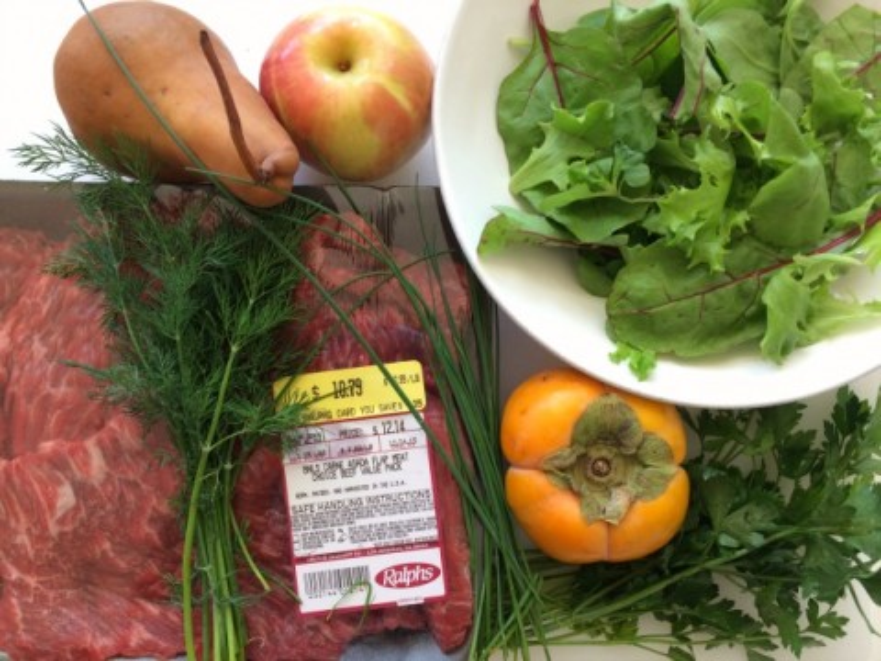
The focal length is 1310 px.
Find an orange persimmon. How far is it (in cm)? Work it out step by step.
Pixel: (593, 469)
Edge pixels: (516, 388), (665, 542)
Apparent span = √((665 - 516)² + (542 - 388)²) = 214 px
Actual span ≈ 8.5 cm
Distance from the camera = focal length × actual span / apparent span = 1310 × 8.5 / 214 = 52.0 cm
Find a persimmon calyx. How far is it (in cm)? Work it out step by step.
Pixel: (612, 461)
Edge pixels: (582, 515), (635, 414)
Apparent span = √((635 - 582)² + (515 - 414)²) = 114 px
Actual span ≈ 4.5 cm
Distance from the camera = focal length × actual span / apparent span = 1310 × 4.5 / 114 = 51.7 cm
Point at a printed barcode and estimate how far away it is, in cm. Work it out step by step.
Pixel: (334, 581)
Edge pixels: (301, 586), (369, 573)
Apparent span = √((369 - 301)² + (586 - 573)²) = 69 px
Actual span ≈ 2.8 cm
Distance from the camera = focal length × actual span / apparent span = 1310 × 2.8 / 69 = 53.2 cm
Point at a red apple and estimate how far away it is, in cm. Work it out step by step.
Pixel: (349, 90)
Edge pixels: (294, 21), (406, 160)
Apparent span = √((406 - 294)² + (160 - 21)²) = 179 px
Actual span ≈ 7.3 cm
Distance from the camera = focal length × actual span / apparent span = 1310 × 7.3 / 179 = 53.4 cm
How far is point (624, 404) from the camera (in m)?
0.515
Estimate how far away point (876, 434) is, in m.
0.525
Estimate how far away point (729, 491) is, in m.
0.534
